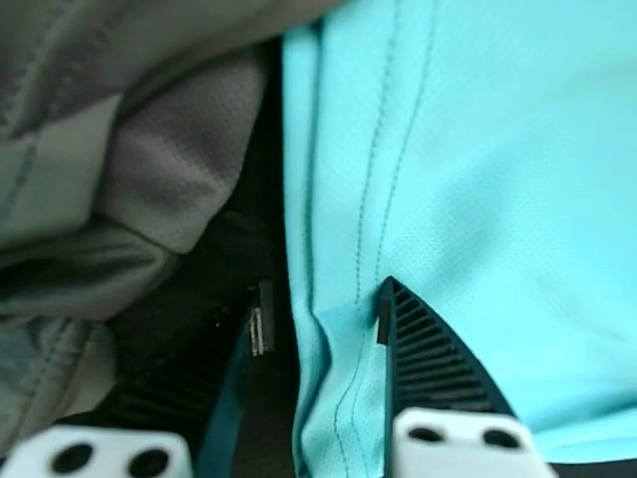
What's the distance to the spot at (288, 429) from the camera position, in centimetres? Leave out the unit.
16.1

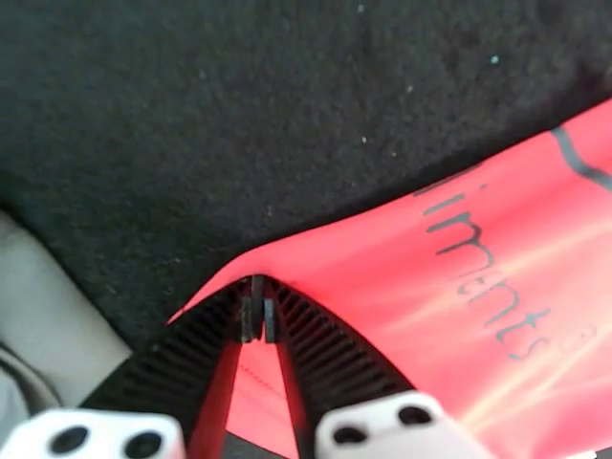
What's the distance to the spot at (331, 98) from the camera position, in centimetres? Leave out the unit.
8.8

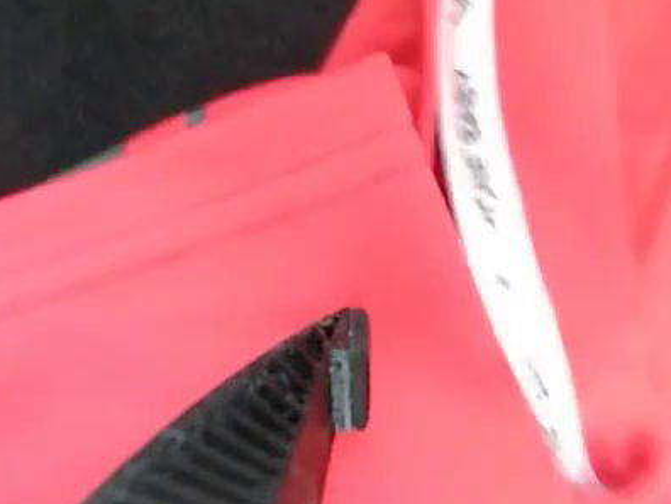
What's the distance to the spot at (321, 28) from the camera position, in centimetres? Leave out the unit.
16.1

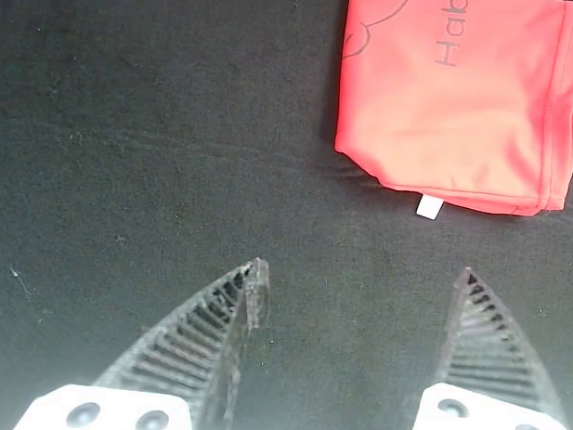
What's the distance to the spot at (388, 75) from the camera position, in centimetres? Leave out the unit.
27.9

